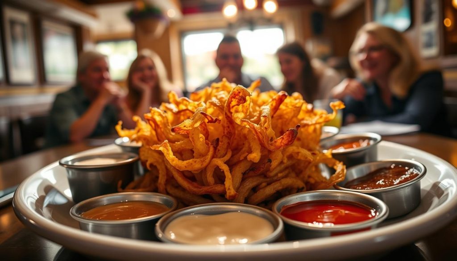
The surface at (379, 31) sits 6.6 feet from the camera.
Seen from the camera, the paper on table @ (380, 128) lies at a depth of 5.1 feet.
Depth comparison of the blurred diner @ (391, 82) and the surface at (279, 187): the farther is the blurred diner @ (391, 82).
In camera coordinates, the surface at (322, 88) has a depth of 7.9 feet.
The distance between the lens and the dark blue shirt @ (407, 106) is 6.3 feet.
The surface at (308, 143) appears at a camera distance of 2.9 feet.
